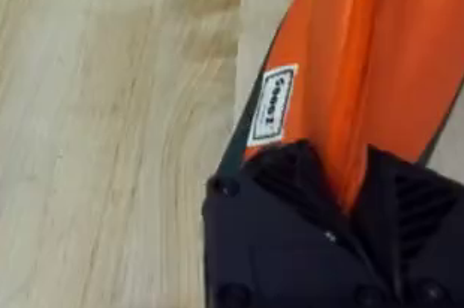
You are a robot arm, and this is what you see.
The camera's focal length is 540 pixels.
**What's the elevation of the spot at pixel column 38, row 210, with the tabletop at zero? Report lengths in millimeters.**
0 mm

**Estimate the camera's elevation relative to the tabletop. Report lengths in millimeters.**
250 mm

